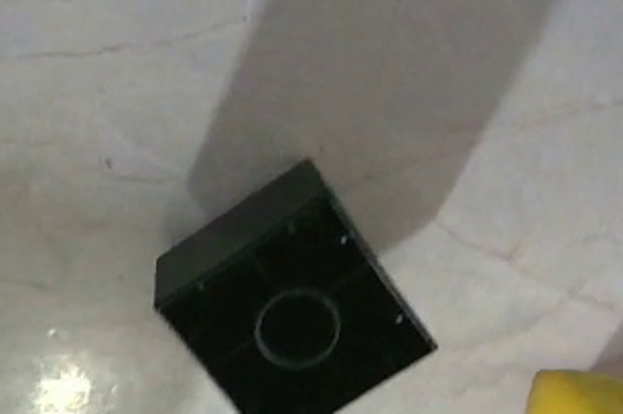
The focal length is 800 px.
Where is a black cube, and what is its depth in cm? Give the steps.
Position in the image: (295, 305)
Edges: (222, 216), (347, 403)
Apparent size = √((347 - 222)² + (403 - 216)²) = 225 px
Real size ≈ 3.6 cm
Depth = focal length · real size / apparent size = 800 · 3.6 / 225 = 12.8 cm
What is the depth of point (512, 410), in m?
0.153
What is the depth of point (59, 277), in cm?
14.2
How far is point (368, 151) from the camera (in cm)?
14.0
